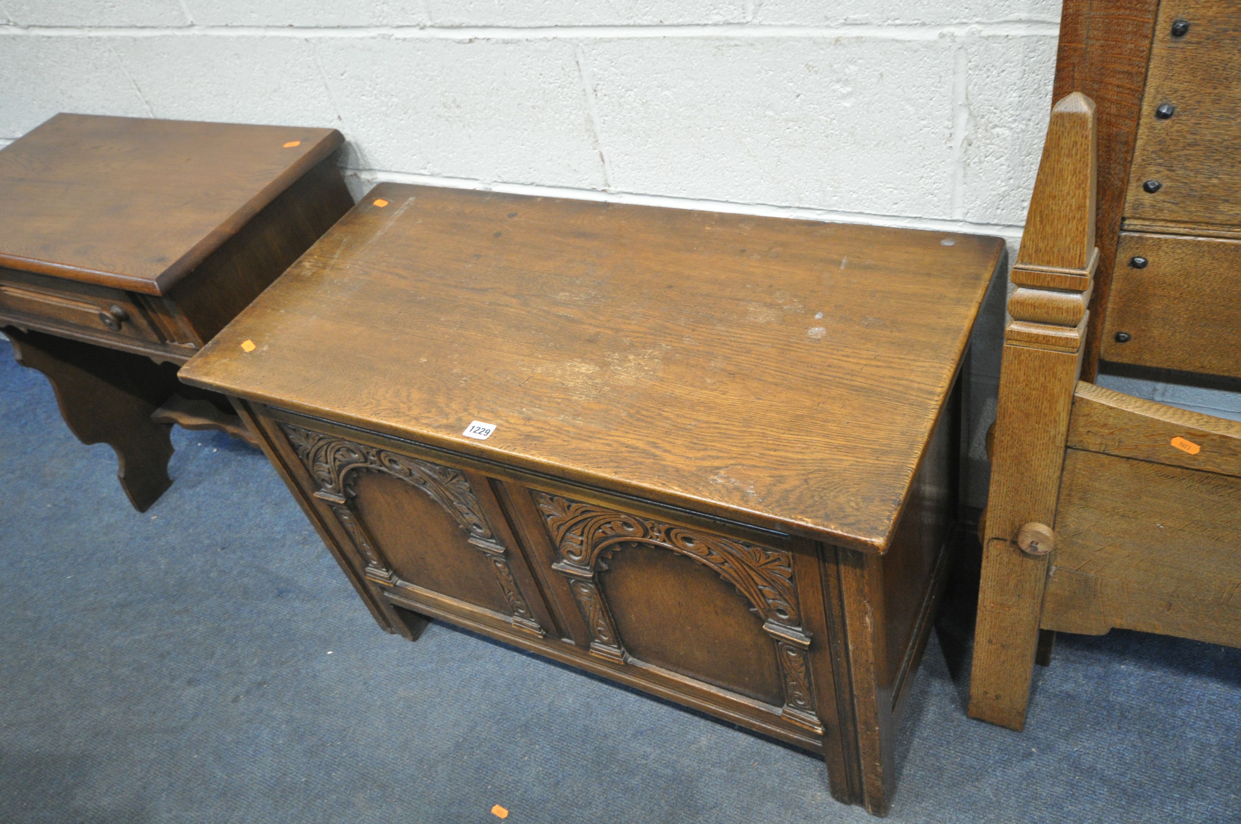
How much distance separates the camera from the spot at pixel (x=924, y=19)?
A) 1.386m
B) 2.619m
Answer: A
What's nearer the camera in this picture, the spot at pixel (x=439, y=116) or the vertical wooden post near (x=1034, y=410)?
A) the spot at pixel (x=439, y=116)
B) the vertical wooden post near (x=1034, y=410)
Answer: B
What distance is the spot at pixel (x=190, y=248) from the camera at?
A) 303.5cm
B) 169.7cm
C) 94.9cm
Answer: B
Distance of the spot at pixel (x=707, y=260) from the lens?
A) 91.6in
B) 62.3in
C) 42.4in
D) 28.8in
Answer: B
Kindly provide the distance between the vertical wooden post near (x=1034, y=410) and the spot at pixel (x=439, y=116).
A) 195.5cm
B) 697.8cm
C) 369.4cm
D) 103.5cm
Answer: D
